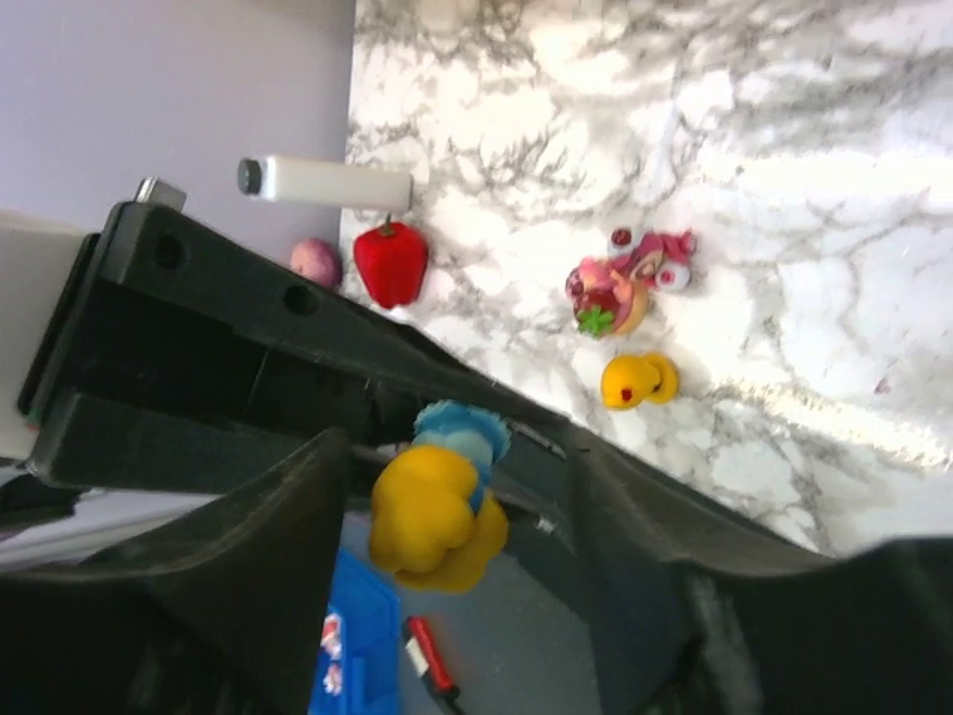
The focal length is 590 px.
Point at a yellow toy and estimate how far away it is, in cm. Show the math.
Pixel: (633, 379)
Endpoints: (637, 357), (640, 403)
Size in the image = √((640 − 637)² + (403 − 357)²) = 46 px
True size ≈ 3.1 cm
Depth = focal length × true size ÷ size in the image = 590 × 3.1 ÷ 46 = 39.8 cm
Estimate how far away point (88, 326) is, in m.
0.138
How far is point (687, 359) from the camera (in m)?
0.409
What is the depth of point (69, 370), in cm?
13.6
